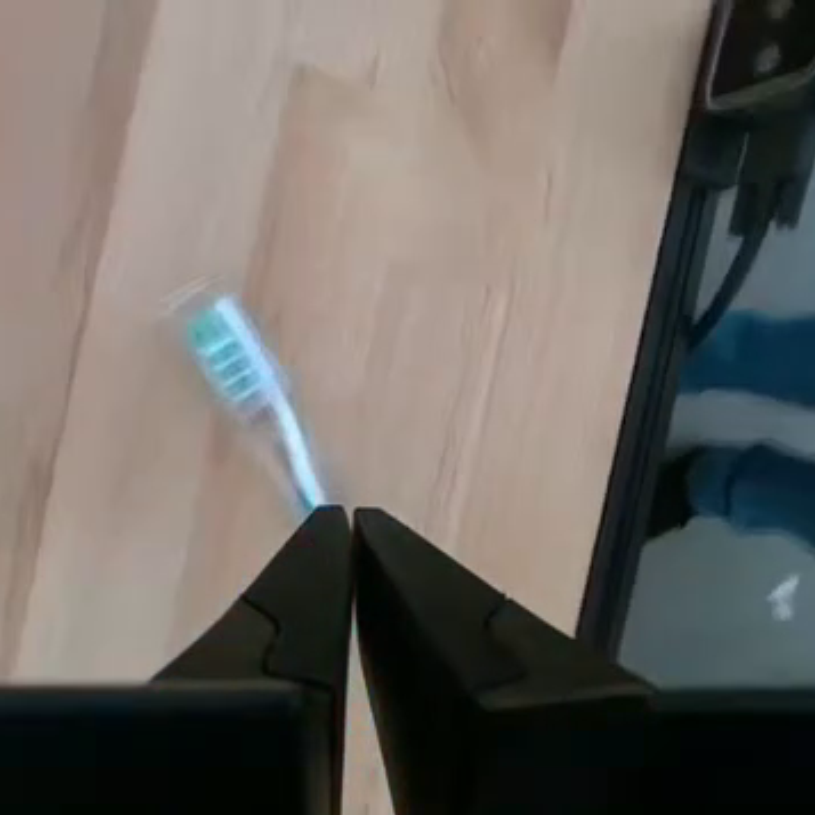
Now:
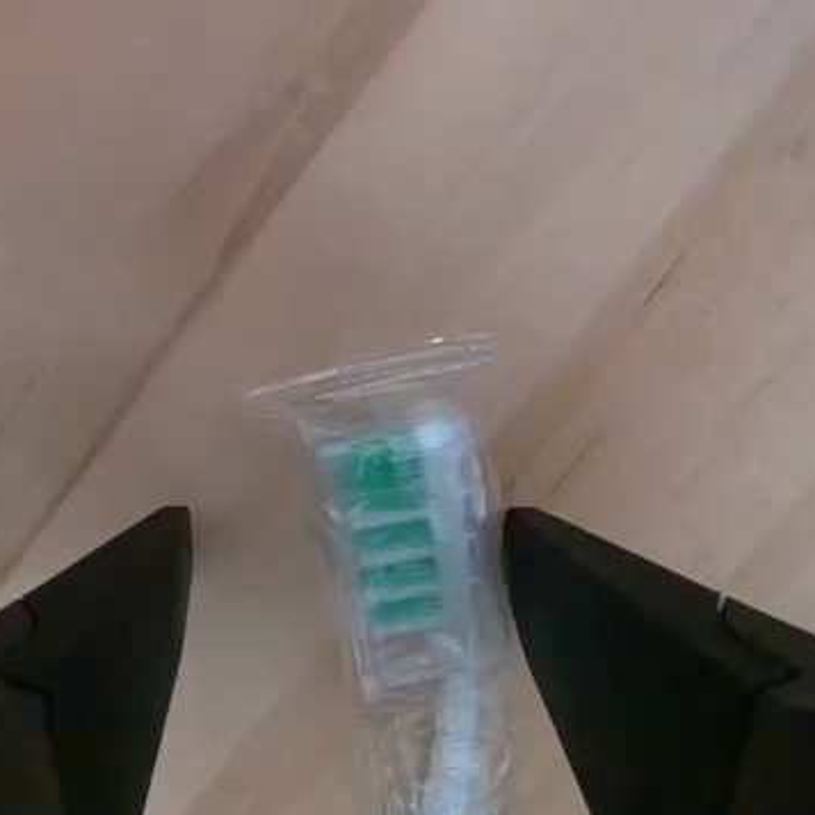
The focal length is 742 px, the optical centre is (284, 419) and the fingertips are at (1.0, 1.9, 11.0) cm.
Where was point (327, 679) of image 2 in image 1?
[219, 456]
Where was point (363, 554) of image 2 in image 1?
[215, 365]
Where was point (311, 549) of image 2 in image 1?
[185, 392]
